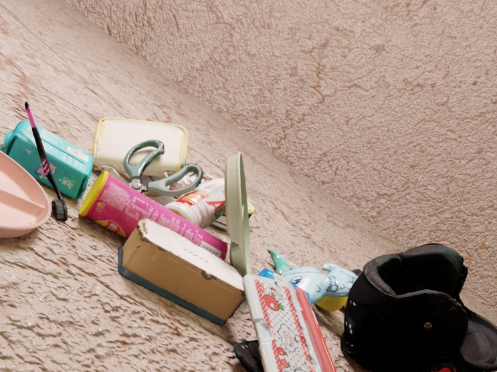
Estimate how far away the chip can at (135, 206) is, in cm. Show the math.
Edge pixels: (94, 181), (225, 259)
Physical size across the view ≈ 22.0 cm
Size in pixels = √((225 - 94)² + (259 - 181)²) = 152 px
Focal length ≈ 610 px
Depth = focal length · physical size / size in pixels = 610 · 22.0 / 152 = 88.3 cm
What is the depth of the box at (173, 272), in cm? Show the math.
Edge pixels: (125, 240), (242, 301)
Physical size across the view ≈ 17.7 cm
Size in pixels = √((242 - 125)² + (301 - 240)²) = 132 px
Depth = focal length · physical size / size in pixels = 610 · 17.7 / 132 = 81.8 cm
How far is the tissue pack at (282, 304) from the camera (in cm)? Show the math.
Edge pixels: (264, 269), (264, 344)
Physical size across the view ≈ 11.8 cm
Size in pixels = 344 - 269 = 75 px
Depth = focal length · physical size / size in pixels = 610 · 11.8 / 75 = 96.0 cm
